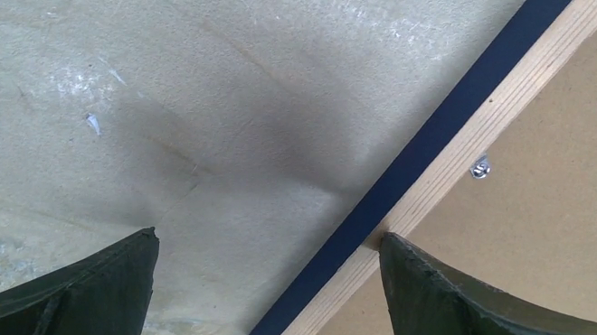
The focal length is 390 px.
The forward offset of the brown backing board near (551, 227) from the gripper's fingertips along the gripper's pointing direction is 2.5 cm.
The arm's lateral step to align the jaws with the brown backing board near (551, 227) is 13.6 cm to the right.
